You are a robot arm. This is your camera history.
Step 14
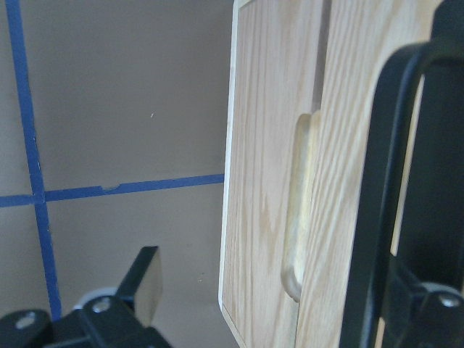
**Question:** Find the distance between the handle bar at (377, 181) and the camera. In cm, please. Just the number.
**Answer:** 11.5

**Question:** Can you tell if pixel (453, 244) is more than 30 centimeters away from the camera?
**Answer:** no

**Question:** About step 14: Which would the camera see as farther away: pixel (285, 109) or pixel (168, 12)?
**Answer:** pixel (168, 12)

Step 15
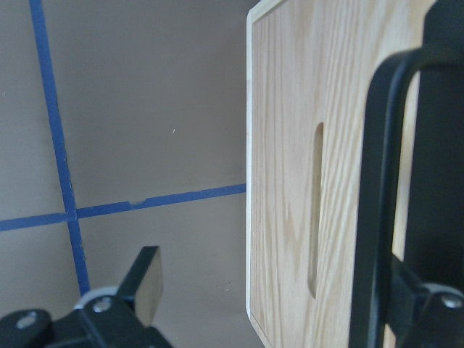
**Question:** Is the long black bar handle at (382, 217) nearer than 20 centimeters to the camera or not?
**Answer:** yes

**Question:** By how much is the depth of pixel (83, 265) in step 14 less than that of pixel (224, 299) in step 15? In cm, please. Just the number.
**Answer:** 5.5

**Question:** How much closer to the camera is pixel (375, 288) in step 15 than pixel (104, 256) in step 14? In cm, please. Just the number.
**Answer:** 21.9

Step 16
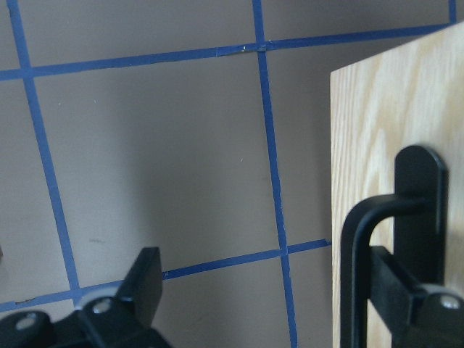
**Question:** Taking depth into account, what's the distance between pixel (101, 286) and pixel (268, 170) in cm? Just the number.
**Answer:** 22.9

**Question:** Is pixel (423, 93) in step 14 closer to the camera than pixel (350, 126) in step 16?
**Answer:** yes

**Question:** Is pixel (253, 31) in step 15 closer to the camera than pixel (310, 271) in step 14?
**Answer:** no

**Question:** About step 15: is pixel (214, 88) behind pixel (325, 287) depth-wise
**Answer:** yes

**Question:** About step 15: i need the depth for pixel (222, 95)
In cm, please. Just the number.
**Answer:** 35.0

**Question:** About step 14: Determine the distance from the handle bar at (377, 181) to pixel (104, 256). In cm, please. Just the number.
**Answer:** 30.2

